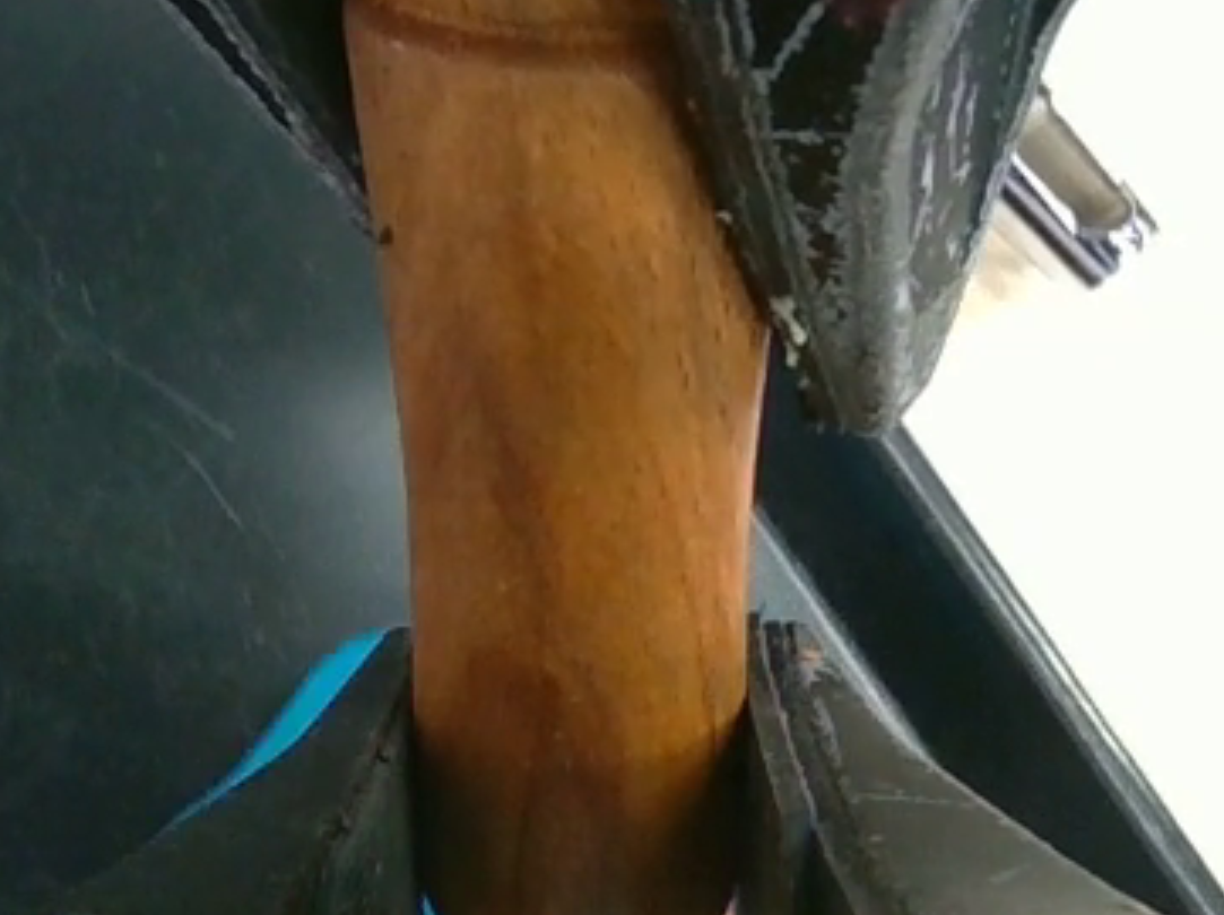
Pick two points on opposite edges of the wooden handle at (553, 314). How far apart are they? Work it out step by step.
Physical size ≈ 2.4 cm
Opposite edges: (388, 330), (746, 297)
Size in pixels = √((746 − 388)² + (330 − 297)²) = 360 px
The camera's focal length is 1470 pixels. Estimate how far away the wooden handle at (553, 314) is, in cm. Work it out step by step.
Distance from the camera = focal length × physical size / size in pixels = 1470 × 2.4 / 360 = 9.8 cm
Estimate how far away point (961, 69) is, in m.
0.091
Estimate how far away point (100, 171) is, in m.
0.200
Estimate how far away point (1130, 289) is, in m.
0.251
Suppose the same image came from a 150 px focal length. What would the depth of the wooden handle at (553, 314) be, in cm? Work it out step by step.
Distance from the camera = focal length × physical size / size in pixels = 150 × 2.4 / 360 = 1.0 cm
